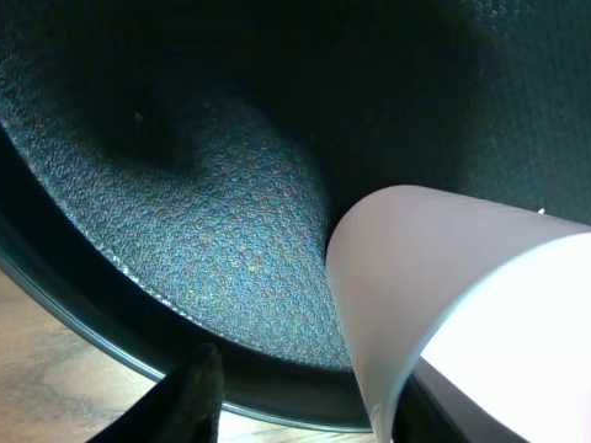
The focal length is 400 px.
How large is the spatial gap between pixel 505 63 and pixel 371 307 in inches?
4.36

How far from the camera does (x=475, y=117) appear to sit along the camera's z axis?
0.150 m

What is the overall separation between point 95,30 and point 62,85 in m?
0.019

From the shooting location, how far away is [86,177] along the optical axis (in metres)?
0.129

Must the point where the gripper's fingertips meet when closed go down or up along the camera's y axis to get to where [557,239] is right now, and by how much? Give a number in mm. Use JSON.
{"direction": "up", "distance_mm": 31}

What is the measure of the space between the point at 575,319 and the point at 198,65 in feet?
0.439

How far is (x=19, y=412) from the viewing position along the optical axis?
0.156 metres

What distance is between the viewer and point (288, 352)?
0.168 metres

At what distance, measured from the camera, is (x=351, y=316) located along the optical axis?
10.9 cm

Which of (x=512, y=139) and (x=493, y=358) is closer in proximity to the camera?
(x=493, y=358)

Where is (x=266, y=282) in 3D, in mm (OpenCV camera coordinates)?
(-11, 24, 155)

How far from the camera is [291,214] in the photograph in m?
0.148

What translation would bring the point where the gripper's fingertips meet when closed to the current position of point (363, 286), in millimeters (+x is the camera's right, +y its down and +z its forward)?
(17, -17, 9)

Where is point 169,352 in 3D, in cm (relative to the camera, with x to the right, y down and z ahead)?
(-4.5, 4.7, 14.3)

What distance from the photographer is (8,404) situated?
0.154m

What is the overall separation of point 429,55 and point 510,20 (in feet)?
0.109

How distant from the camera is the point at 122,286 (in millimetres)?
140

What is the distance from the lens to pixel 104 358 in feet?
0.511

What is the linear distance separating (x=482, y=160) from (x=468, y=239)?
8.8 centimetres

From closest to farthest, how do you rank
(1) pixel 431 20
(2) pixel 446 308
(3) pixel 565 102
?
(2) pixel 446 308 → (1) pixel 431 20 → (3) pixel 565 102

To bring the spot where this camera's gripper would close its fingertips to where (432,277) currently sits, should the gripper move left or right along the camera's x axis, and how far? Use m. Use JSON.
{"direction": "right", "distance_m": 0.026}

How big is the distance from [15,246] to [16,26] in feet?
0.204

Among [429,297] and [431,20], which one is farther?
[431,20]

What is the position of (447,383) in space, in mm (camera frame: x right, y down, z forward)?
(28, 30, 73)

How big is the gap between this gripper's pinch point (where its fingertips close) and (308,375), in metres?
0.083

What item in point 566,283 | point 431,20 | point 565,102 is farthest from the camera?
point 565,102
